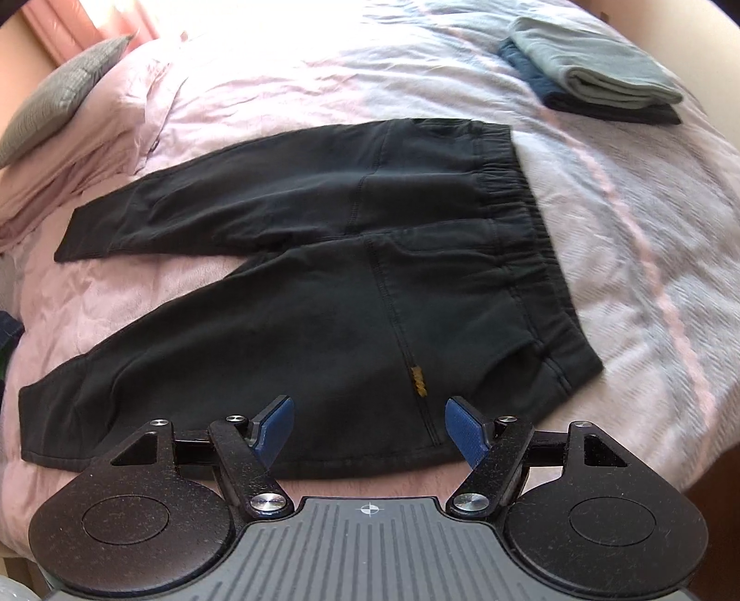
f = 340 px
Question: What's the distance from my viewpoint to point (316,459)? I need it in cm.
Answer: About 27.7 cm.

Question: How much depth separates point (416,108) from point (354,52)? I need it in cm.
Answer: About 9.5 cm.

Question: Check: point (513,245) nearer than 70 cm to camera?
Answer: Yes.

